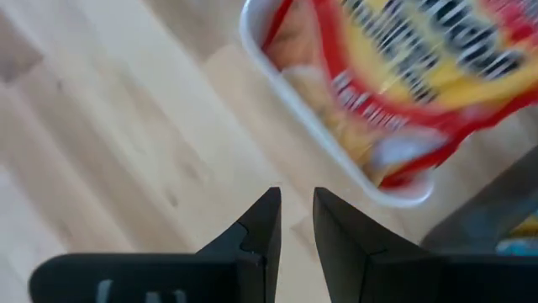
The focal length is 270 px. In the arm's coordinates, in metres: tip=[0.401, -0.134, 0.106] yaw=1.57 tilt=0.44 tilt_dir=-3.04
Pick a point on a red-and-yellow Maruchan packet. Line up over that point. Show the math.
Red-and-yellow Maruchan packet: pixel (412, 71)
Spot straight below the gripper: (293, 186)
Error right in the picture: about 0.050 m
Error up in the picture: about 0.055 m
Picture right, in the arm's axes = (cos(yaw), sin(yaw)) = (cos(1.57), sin(1.57)) = (0.001, 1.000)
Picture up, in the arm's axes = (-sin(yaw), cos(yaw)) = (-1.000, 0.001)
Move = error right * picture right + error up * picture up = 0.050 * (0.001, 1.000) + 0.055 * (-1.000, 0.001) = (-0.055, 0.050) m
Goal = tip + move = (0.401, -0.134) + (-0.055, 0.050) = (0.346, -0.084) m
Distance to move = sqrt((-0.055)^2 + 0.050^2) = 0.074 m
Lined up to begin with (within 0.02 m)? 0.074 >= 0.02, so no
